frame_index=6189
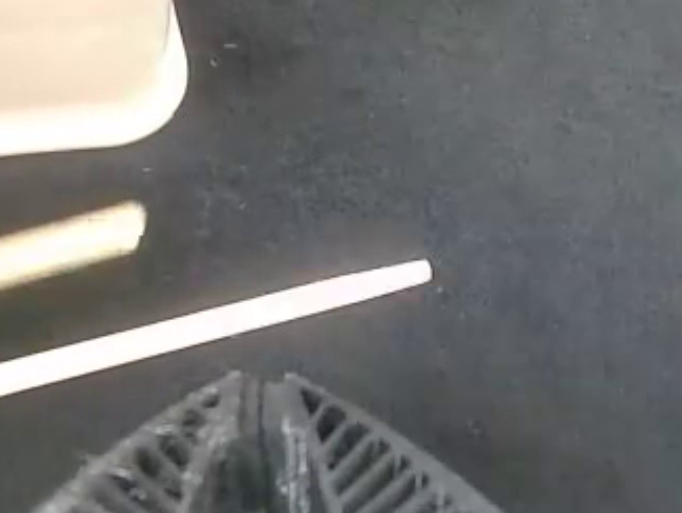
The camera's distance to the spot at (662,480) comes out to 18.1 centimetres.
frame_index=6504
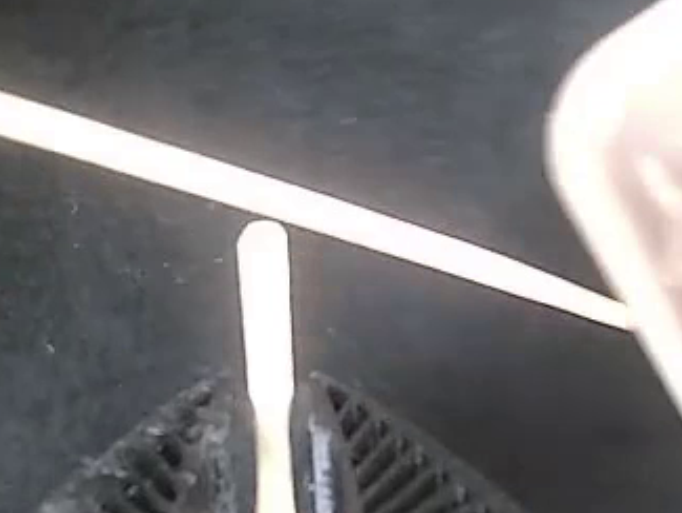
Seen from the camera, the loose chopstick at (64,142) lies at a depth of 15.2 centimetres.
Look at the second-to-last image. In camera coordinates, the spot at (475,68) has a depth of 21.5 centimetres.
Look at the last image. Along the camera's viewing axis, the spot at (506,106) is 16.5 centimetres out.
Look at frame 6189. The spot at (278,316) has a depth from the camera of 18.1 centimetres.
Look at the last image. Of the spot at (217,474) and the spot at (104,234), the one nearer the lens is the spot at (217,474).
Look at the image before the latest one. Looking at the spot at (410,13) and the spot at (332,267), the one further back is the spot at (410,13).
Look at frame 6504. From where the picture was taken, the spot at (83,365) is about 16.2 centimetres away.
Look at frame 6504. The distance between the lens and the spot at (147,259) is 16.0 centimetres.
